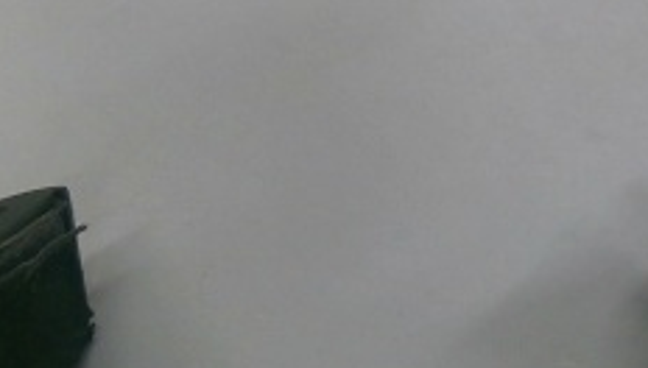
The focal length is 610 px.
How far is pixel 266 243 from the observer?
0.10 metres

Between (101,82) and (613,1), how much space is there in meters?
0.10

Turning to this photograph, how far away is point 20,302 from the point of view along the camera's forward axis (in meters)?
0.07

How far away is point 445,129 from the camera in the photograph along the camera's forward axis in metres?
0.11

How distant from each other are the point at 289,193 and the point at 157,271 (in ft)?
0.08

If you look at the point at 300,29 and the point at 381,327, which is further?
the point at 300,29

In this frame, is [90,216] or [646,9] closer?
[90,216]

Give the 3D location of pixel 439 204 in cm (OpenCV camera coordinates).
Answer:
(2.0, 0.4, 10.5)

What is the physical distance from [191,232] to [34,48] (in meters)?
0.05

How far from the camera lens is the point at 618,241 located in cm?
10.2

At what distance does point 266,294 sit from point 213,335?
0.01m

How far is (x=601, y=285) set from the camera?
9.8cm

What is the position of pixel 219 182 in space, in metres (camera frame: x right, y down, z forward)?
(-0.018, 0.000, 0.107)

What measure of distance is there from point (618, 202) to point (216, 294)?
7.1cm

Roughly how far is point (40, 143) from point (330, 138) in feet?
0.17

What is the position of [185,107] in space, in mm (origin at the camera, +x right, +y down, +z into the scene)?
(-26, -14, 115)

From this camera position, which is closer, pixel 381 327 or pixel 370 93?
pixel 381 327

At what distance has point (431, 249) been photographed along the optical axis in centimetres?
10.1

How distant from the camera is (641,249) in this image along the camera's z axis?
0.332ft

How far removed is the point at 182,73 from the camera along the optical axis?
11.8 centimetres

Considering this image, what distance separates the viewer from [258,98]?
0.12 m
